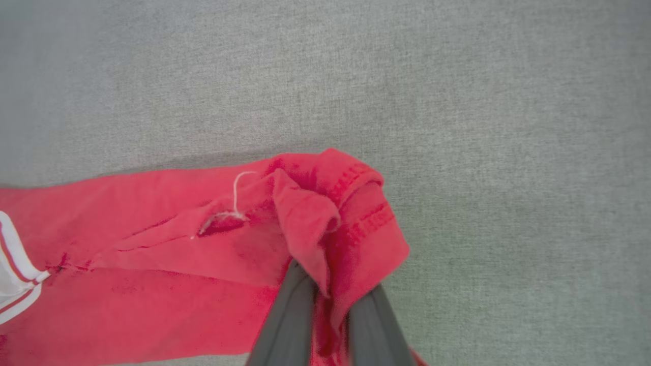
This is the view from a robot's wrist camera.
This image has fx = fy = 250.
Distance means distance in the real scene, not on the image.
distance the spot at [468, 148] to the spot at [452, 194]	1.1 inches.
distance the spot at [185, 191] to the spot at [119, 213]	2.3 inches.
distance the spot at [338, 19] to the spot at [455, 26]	2.9 inches.
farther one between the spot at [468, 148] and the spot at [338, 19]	The spot at [338, 19].
